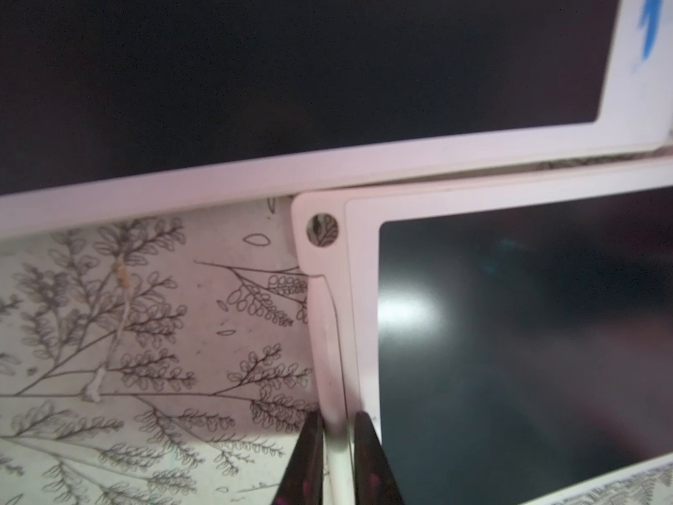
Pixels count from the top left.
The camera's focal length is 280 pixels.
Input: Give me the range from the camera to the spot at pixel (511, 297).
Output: 86 mm
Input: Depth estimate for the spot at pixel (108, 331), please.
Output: 76 mm
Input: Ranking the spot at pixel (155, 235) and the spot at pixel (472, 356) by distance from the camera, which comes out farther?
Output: the spot at pixel (472, 356)
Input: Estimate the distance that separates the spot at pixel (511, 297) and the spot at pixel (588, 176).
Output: 37 mm
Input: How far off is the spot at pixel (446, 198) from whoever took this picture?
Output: 72 mm
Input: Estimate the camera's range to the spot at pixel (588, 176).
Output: 74 mm
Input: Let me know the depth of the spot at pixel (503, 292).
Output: 85 mm
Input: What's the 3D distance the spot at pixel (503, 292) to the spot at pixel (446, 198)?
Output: 37 mm
